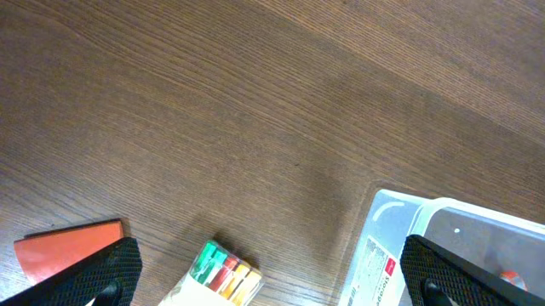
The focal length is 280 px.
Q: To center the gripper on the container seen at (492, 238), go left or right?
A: right
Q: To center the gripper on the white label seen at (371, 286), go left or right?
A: right
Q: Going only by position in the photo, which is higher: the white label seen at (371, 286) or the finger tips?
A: the finger tips
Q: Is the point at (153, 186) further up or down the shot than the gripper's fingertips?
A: up
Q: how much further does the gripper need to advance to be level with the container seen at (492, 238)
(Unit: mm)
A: 169
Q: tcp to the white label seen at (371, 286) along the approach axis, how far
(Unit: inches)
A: 3.6
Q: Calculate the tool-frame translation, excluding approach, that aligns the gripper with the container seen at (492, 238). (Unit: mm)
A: 252 to the right / 154 down
